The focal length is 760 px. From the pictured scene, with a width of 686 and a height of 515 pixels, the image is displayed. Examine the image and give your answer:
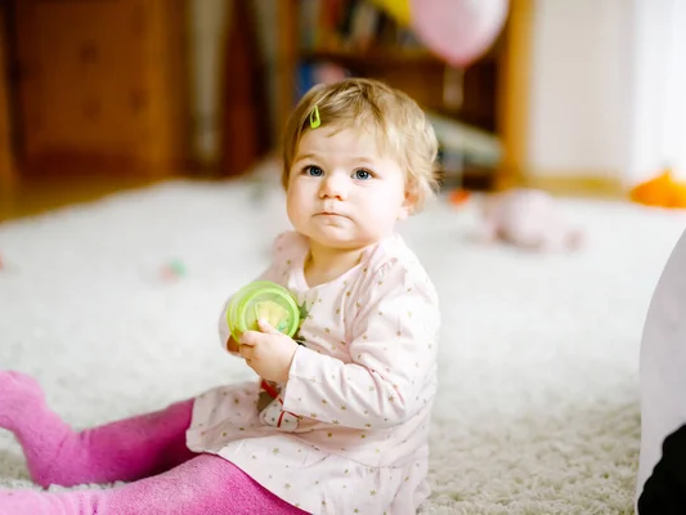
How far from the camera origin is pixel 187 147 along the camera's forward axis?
378cm

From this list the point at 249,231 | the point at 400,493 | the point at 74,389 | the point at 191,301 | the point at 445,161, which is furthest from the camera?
the point at 445,161

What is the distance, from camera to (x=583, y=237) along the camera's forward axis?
207 centimetres

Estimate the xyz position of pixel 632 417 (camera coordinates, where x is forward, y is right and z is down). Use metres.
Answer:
(0.99, 0.37, 0.21)

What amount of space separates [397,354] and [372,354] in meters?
0.02

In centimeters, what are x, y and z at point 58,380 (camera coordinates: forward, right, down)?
(109, -41, 18)

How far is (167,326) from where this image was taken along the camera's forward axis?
1.36 metres

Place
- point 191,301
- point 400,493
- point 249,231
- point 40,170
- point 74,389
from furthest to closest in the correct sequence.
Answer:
1. point 40,170
2. point 249,231
3. point 191,301
4. point 74,389
5. point 400,493

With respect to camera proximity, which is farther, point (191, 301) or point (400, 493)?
point (191, 301)

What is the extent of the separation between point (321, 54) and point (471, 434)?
8.10 feet

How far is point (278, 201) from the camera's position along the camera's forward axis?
85.1 inches

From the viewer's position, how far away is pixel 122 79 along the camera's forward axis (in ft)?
11.4

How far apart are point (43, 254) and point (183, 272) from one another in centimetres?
44

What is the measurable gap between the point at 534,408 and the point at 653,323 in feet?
1.40

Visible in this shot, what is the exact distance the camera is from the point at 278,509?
0.69 metres

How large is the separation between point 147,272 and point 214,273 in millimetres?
159

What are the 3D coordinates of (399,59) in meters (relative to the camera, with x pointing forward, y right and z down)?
(3.14, 0.23, -0.82)

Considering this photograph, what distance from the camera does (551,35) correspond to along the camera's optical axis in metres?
3.18

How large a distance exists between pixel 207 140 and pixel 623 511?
327 cm

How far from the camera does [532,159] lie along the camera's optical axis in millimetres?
3349

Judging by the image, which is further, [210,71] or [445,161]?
[210,71]

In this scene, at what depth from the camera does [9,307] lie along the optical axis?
1.44m

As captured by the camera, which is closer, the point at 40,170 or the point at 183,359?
the point at 183,359
